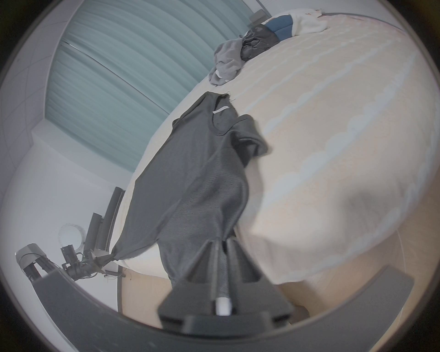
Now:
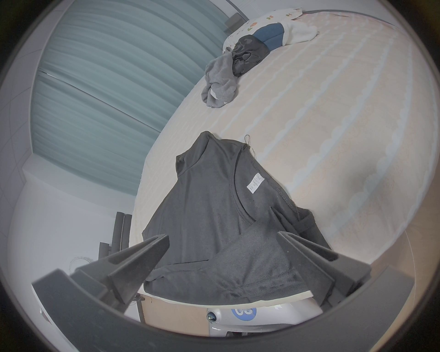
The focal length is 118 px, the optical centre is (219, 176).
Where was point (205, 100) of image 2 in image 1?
[210, 80]
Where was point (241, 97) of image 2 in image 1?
[241, 75]
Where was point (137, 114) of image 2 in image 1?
[150, 93]
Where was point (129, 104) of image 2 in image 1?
[144, 82]
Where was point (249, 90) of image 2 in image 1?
[249, 69]
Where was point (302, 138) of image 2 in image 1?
[282, 94]
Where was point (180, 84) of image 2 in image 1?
[196, 70]
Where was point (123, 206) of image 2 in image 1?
[122, 181]
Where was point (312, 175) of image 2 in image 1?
[285, 121]
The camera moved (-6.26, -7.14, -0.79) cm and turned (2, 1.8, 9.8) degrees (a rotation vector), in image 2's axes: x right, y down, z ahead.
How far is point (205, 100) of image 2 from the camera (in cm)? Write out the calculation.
In image 1: (210, 80)
Lens distortion: too large to triangulate
Estimated depth: about 48.1 cm
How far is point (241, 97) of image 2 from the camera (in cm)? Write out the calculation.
In image 1: (241, 75)
Lens distortion: too large to triangulate
Estimated depth: about 31.6 cm
